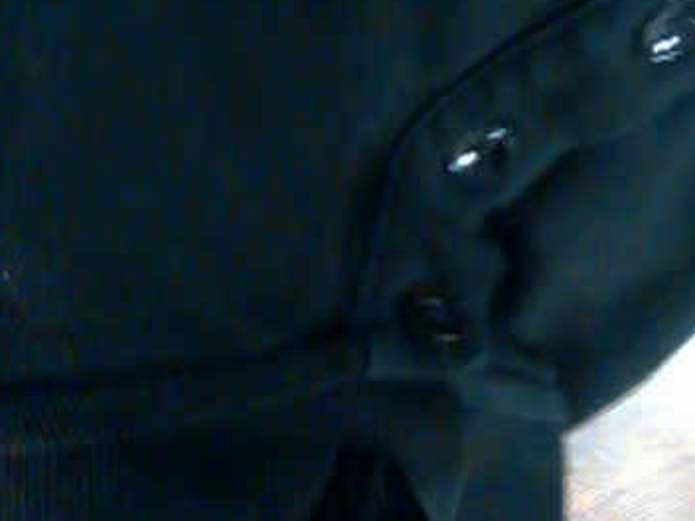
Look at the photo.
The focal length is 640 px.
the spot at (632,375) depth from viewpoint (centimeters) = 15.5
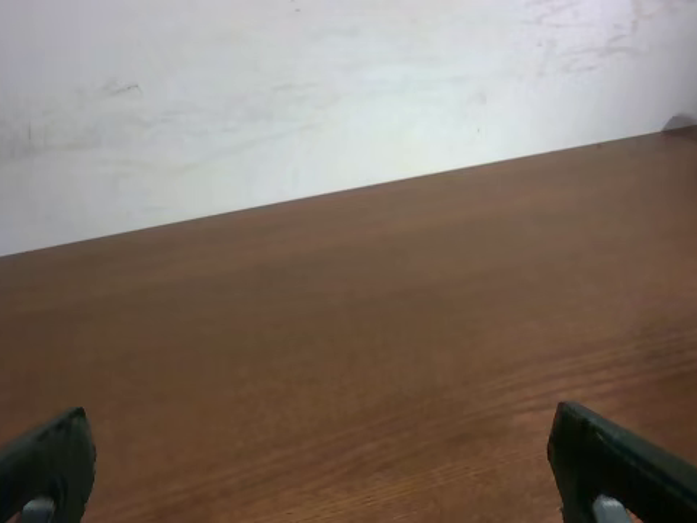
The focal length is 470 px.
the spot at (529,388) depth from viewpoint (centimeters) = 32.6
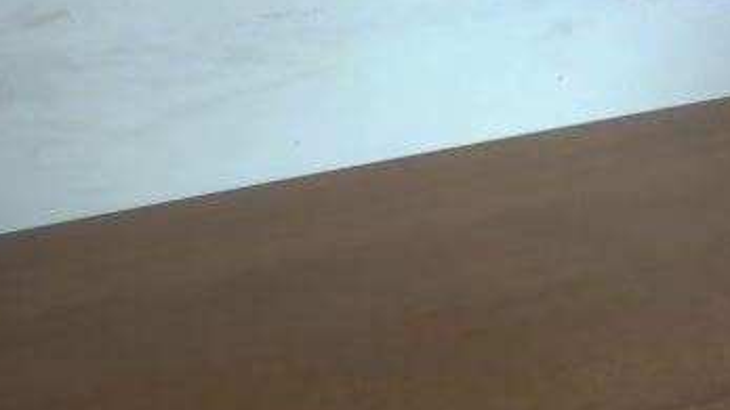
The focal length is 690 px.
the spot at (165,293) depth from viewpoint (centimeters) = 47.0
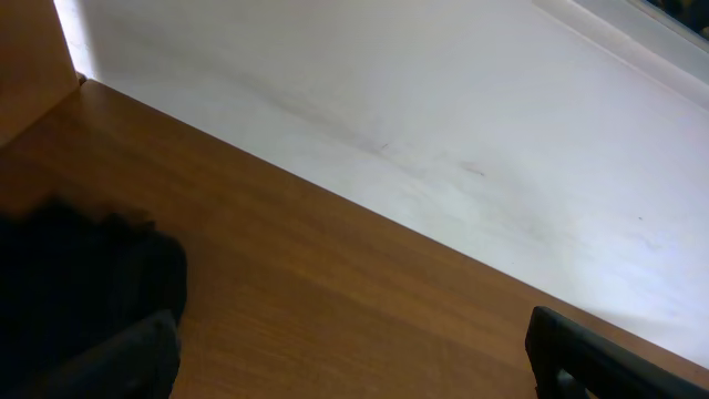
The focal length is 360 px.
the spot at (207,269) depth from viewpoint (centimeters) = 44.6
